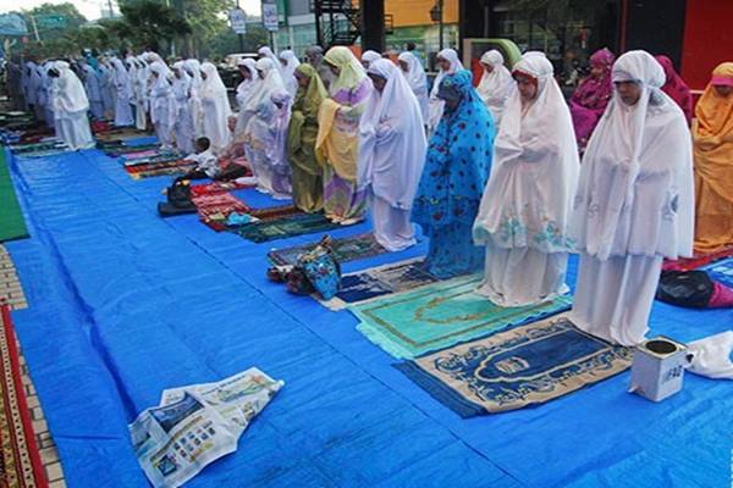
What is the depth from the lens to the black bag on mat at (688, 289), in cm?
383.5
